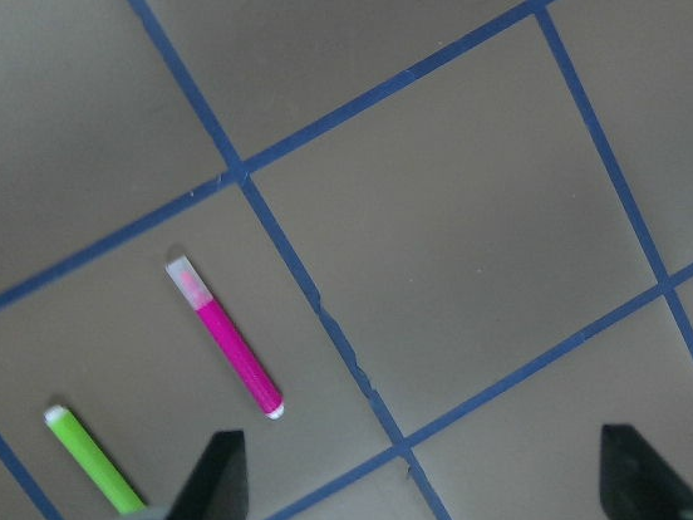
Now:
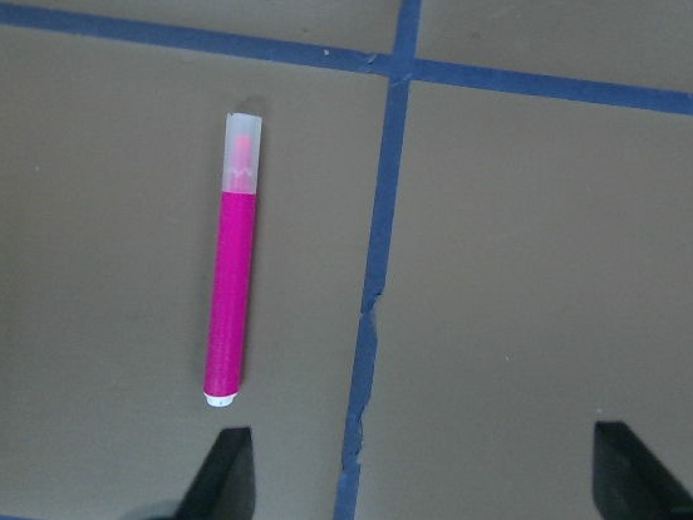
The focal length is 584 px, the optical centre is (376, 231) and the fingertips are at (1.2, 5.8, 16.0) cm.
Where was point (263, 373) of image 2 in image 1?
[288, 381]
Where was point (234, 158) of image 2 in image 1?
[187, 288]
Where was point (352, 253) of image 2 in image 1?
[288, 288]
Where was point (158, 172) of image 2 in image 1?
[149, 322]
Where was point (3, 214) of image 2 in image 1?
[84, 403]
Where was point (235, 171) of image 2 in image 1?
[193, 294]
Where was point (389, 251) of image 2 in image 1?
[307, 272]
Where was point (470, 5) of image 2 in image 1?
[252, 109]
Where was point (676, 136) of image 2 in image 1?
[415, 99]
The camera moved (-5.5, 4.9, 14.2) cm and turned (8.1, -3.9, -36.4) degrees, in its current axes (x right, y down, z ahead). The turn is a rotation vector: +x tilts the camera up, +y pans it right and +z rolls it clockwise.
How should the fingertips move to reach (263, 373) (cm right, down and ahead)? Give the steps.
Match in image 1: (288, 381)
Lens distortion: small
With the camera's turn undone = (288, 381) rotated by (-8.1, 3.9, 36.4) degrees = (224, 392)
Disparity in x = 224 - 263 = -39 px
Pixels from centre = 224 - 376 = -152 px
Depth = (focal length * move right - pixels from centre * move ahead) / disparity = (584 * (-5.5) - (-152) * 14.2) / (-39) = (-3212 - (-2158.4)) / (-39) = -1053.6 / (-39) = 27.0 cm
Right of the camera = (x - centre x) * depth / focal length = (263 - 376) * 27.0 / 584 = -5.2 cm
Down from the camera = (y - centre y) * depth / focal length = (373 - 231) * 27.0 / 584 = 6.6 cm
From the fingertips = (right, down, depth) - fingertips = (-5.2, 6.6, 27.0) - (1.2, 5.8, 16.0) = (-6.4, 0.8, 11.0) cm
Would the fingertips close on that exact spot? no
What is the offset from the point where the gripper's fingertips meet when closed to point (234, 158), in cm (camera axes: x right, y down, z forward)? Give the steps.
Match in image 1: (187, 288)
Lens distortion: small
With the camera's turn undone = (187, 288) rotated by (-8.1, 3.9, 36.4) degrees = (204, 254)
Disparity in y = 254 - 158 = 96 px
Pixels from centre = 254 - 231 = 23 px
Depth = (focal length * move down - pixels from centre * move ahead) / disparity = (584 * 4.9 - 23 * 14.2) / 96 = (2861.6 - 326.6) / 96 = 2535 / 96 = 26.4 cm
Right of the camera = (x - centre x) * depth / focal length = (234 - 376) * 26.4 / 584 = -6.4 cm
Down from the camera = (y - centre y) * depth / focal length = (158 - 231) * 26.4 / 584 = -3.3 cm
From the fingertips = (right, down, depth) - fingertips = (-6.4, -3.3, 26.4) - (1.2, 5.8, 16.0) = (-7.6, -9.1, 10.4) cm
Would the fingertips close on that exact spot? no
